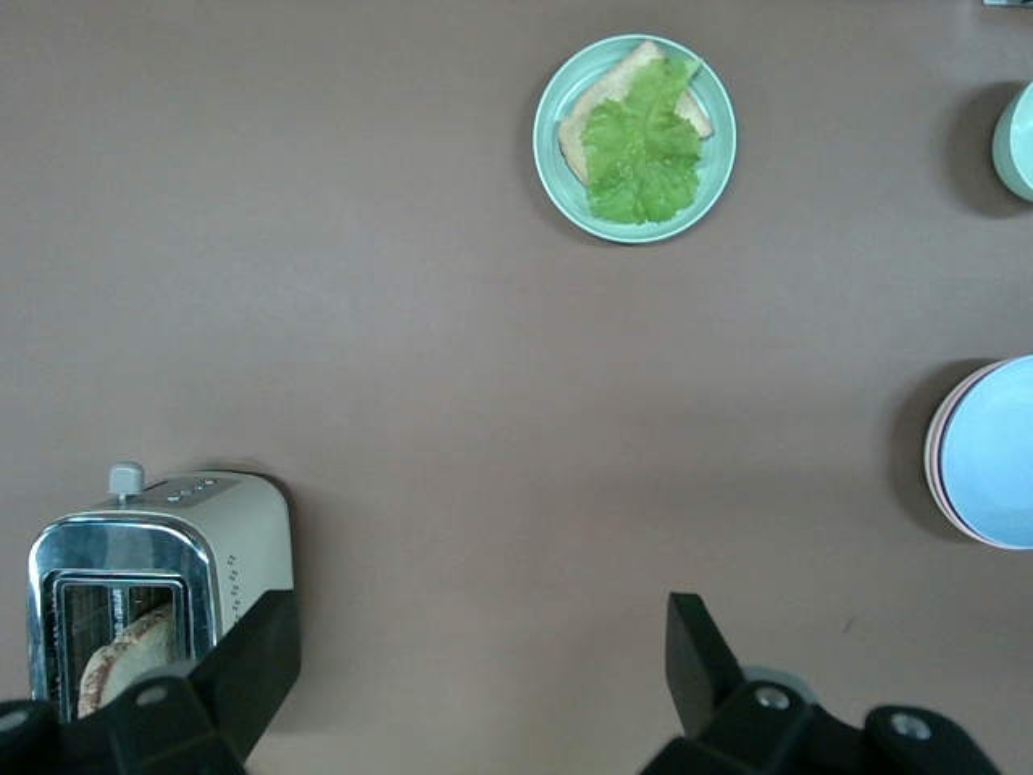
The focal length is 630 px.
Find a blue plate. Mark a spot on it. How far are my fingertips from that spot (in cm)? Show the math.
Where the fingertips would meet: at (482, 631), depth ≈ 16.4 cm
Blue plate: at (988, 436), depth ≈ 63.8 cm
Forward = object depth - fingertip depth = 63.8 - 16.4 = 47.4 cm
Right of the fingertips ≈ 49.1 cm
Down from the fingertips ≈ -1.9 cm
Total distance = √(forward² + right² + down²) = √(47.4² + 49.1² + (-1.9)²) = 68.3 cm
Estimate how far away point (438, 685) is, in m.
0.684
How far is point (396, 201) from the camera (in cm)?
63.4
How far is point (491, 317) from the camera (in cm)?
64.5
